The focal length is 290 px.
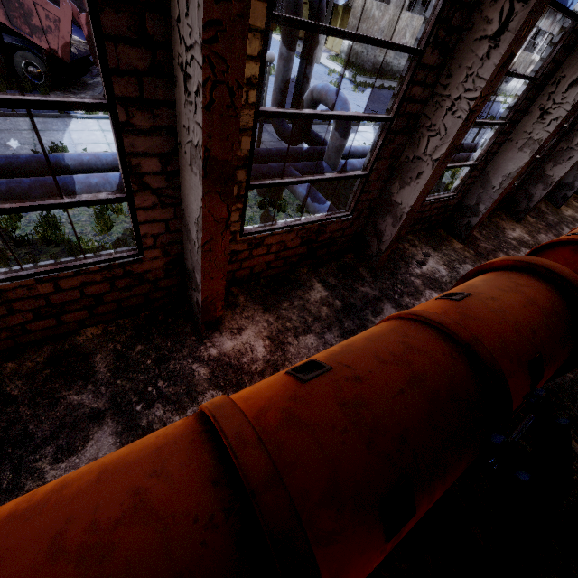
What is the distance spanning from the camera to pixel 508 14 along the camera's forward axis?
4164mm

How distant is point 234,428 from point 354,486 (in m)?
1.09

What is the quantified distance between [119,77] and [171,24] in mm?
704

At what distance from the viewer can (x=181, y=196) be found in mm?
4055

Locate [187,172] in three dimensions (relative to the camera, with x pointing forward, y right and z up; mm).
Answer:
(3576, -1257, 1436)

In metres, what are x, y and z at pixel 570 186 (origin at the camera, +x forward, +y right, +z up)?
(13.64, 13.28, 4.84)

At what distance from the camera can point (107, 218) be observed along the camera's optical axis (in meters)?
6.90

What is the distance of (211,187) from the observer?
3338mm

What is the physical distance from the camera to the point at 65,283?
4.11 meters

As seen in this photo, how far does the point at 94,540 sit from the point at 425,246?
9.51 m

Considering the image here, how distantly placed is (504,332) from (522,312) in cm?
72

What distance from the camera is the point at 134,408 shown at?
4.32m

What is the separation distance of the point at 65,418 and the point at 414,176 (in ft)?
24.0

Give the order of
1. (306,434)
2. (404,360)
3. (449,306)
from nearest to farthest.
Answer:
(306,434)
(404,360)
(449,306)

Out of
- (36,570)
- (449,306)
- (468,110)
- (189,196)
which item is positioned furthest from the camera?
(468,110)

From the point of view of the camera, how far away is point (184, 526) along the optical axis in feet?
6.33

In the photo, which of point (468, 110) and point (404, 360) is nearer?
point (404, 360)

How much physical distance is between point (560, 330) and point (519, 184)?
948cm

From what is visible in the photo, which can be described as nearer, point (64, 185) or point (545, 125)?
point (64, 185)

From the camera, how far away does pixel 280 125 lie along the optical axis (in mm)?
11367

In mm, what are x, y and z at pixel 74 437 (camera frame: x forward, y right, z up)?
(3924, -2912, -2017)

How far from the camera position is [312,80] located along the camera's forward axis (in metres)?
23.3

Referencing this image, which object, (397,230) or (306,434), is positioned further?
(397,230)
